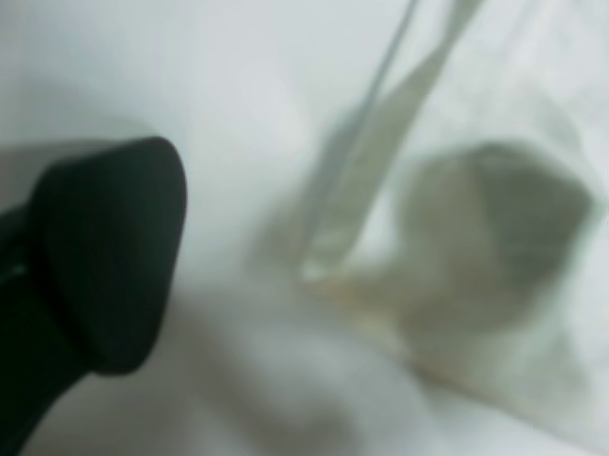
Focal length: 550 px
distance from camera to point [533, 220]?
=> 120 millimetres.
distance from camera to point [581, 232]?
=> 118 millimetres.
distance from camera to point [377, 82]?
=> 125 millimetres.
